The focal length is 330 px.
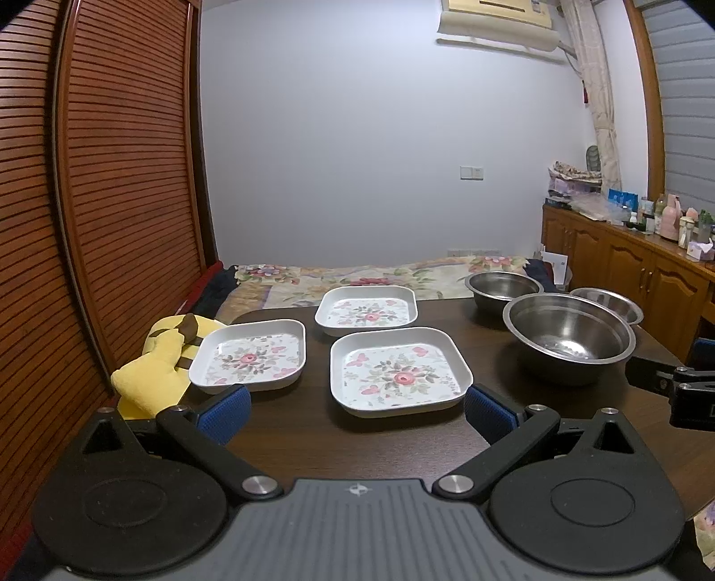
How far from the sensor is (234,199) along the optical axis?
83.13 inches

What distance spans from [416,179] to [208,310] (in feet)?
5.21

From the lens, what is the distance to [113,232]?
0.70 metres

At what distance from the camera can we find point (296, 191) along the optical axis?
2.09 metres

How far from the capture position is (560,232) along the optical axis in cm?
190.4

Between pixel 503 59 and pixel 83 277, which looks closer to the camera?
pixel 83 277

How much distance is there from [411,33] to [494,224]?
4.859 feet

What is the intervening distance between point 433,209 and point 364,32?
1351 millimetres

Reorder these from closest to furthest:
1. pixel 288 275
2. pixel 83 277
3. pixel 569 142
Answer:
pixel 83 277 < pixel 288 275 < pixel 569 142

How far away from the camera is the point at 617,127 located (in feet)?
4.70

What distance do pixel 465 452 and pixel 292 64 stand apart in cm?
233.8

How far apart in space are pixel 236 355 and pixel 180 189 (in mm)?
963

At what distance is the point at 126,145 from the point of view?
0.69 meters

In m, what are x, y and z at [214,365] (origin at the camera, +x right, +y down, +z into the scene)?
(-0.191, 0.073, 0.398)

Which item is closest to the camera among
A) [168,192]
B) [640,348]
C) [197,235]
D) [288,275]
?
[640,348]

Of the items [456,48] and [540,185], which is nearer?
[456,48]

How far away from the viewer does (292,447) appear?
27.1 cm

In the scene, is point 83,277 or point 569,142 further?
point 569,142

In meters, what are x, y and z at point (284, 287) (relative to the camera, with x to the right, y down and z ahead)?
(-0.315, -0.089, 1.333)

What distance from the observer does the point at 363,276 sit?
4.768 ft

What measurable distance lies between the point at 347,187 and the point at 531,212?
1.32 meters

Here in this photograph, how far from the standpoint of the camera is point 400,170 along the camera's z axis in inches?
80.08

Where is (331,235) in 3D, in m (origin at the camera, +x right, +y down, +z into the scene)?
(-0.202, -0.500, 2.218)
